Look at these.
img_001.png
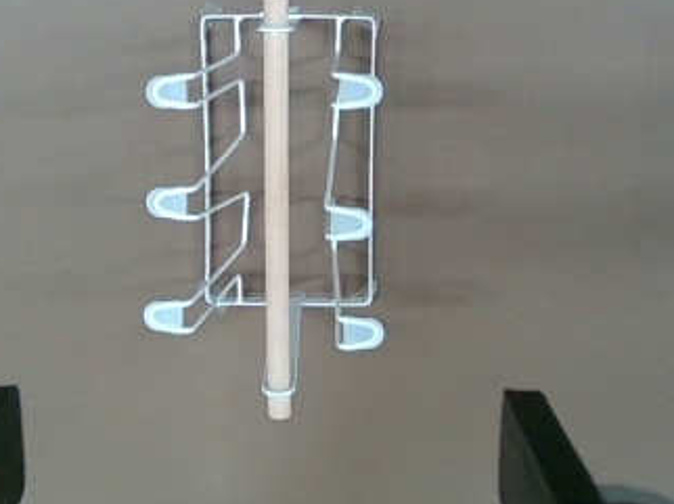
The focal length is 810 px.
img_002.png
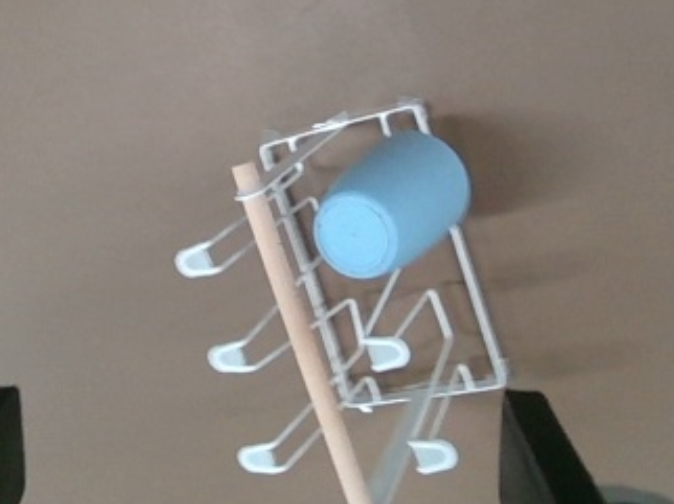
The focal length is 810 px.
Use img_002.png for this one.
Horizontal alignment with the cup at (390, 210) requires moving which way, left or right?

right

